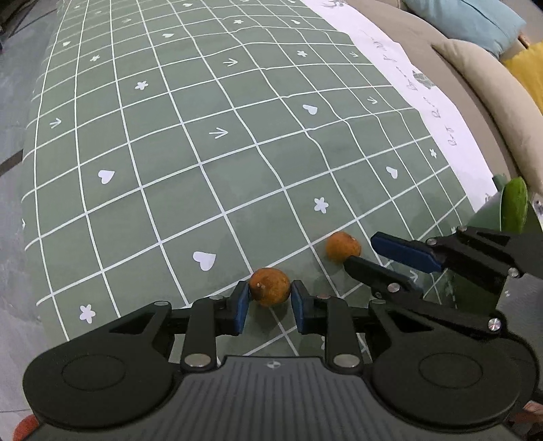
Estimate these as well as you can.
### Compute the norm of the vector from the surface at 323,131 to the green bowl at 489,210.
a) 18.1 centimetres b) 27.3 centimetres
a) 18.1 centimetres

### Compute the norm of the vector from the green checked cloth at 204,142 to the white cloth strip at 407,78.
a) 21.5 centimetres b) 35.5 centimetres
b) 35.5 centimetres

### Compute the norm of the vector from the surface at 278,313 to the surface at 110,174.
a) 8.9 centimetres b) 4.7 centimetres c) 16.8 centimetres
c) 16.8 centimetres

### Compute the norm of the vector from the surface at 348,14 to the surface at 217,205.
a) 50.0 centimetres b) 33.6 centimetres c) 74.5 centimetres
a) 50.0 centimetres

### Compute the norm of the vector from the surface at 349,230 to the surface at 386,353.
a) 6.0 centimetres b) 15.1 centimetres c) 9.5 centimetres
b) 15.1 centimetres

### Which of the two, the green checked cloth at 204,142 or the white cloth strip at 407,78, is further from the camera?
a) the white cloth strip b) the green checked cloth
a) the white cloth strip

